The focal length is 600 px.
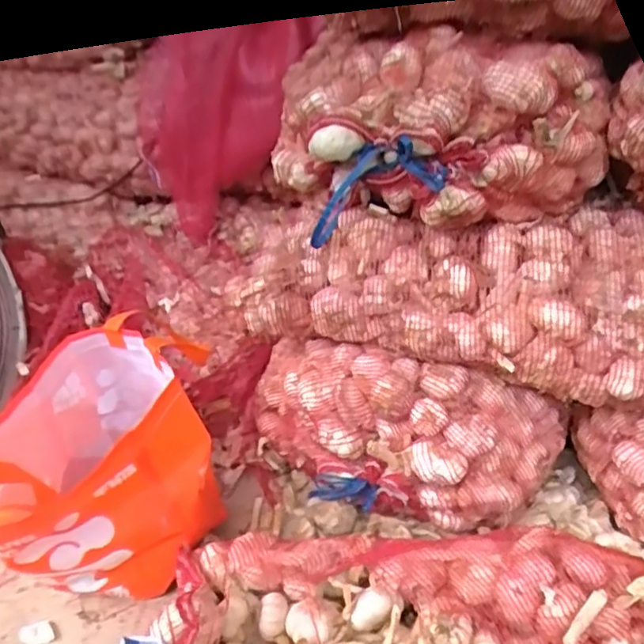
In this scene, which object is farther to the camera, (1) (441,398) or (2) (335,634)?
(1) (441,398)

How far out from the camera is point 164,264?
100.7 centimetres

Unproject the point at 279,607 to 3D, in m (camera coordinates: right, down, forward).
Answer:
(-0.042, 0.283, 0.595)

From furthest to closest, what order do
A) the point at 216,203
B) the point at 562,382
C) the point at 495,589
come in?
the point at 216,203
the point at 562,382
the point at 495,589

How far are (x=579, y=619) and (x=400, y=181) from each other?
1.455ft

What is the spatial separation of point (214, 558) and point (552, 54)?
23.67 inches

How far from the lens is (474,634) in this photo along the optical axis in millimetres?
529

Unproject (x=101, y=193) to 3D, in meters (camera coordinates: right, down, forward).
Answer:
(-0.397, -0.232, 1.078)

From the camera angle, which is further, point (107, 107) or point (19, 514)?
point (107, 107)

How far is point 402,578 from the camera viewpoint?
56.4cm

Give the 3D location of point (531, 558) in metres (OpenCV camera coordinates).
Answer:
(0.193, 0.218, 0.551)

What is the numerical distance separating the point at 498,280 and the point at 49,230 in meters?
0.862

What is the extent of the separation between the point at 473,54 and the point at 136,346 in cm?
49.2

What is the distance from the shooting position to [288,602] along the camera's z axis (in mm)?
598

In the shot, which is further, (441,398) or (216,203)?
(216,203)

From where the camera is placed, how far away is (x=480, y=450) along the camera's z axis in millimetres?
646

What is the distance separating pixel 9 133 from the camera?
3.371ft

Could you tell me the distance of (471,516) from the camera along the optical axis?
2.270 feet

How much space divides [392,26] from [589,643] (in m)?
0.606

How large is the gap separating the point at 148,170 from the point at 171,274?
185 millimetres

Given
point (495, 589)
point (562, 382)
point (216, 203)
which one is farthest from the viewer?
point (216, 203)

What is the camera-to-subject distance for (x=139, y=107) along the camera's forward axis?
105.9 centimetres

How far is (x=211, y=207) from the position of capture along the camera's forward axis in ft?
3.397
